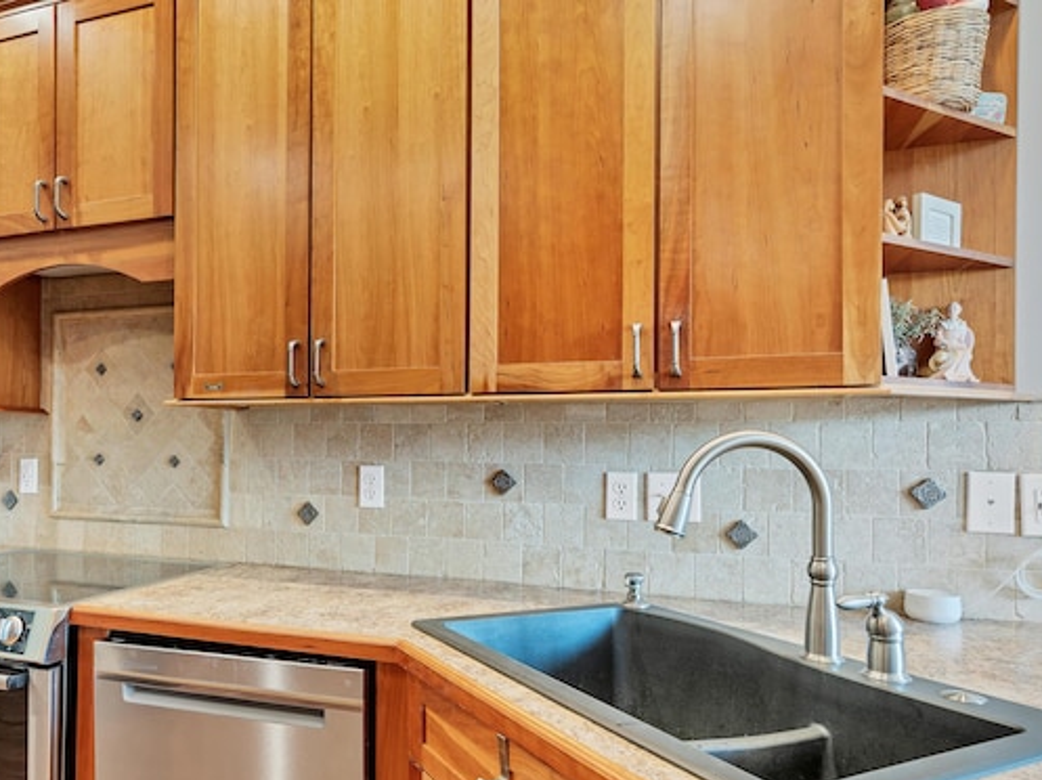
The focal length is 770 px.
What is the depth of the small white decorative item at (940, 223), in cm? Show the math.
Edges: (936, 195), (936, 245)
Physical size ≈ 9.8 cm
Size in the image = 245 - 195 = 50 px
Depth = focal length * physical size / size in the image = 770 * 9.8 / 50 = 150.9 cm
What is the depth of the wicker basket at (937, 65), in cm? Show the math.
Edges: (961, 3), (961, 112)
Physical size ≈ 20.5 cm
Size in the image = 112 - 3 = 109 px
Depth = focal length * physical size / size in the image = 770 * 20.5 / 109 = 144.8 cm
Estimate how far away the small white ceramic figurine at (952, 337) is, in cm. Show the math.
Edges: (953, 301), (958, 383)
Physical size ≈ 16.3 cm
Size in the image = sqrt((958 - 953)^2 + (383 - 301)^2) = 82 px
Depth = focal length * physical size / size in the image = 770 * 16.3 / 82 = 153.1 cm
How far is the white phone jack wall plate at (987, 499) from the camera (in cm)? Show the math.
Edges: (990, 471), (990, 534)
Physical size ≈ 12.8 cm
Size in the image = 534 - 471 = 63 px
Depth = focal length * physical size / size in the image = 770 * 12.8 / 63 = 156.4 cm
